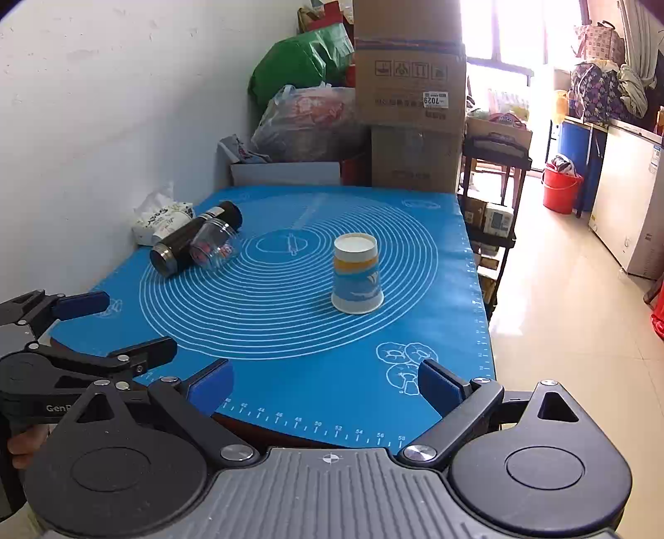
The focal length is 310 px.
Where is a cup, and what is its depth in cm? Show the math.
Position in the image: (356, 292)
Endpoints: (357, 233), (357, 314)
Apparent size = 314 − 233 = 81 px
Physical size ≈ 10.1 cm
Depth = focal length × physical size / apparent size = 310 × 10.1 / 81 = 38.7 cm
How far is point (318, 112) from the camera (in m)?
0.779
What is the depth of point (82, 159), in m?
0.417
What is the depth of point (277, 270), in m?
0.487
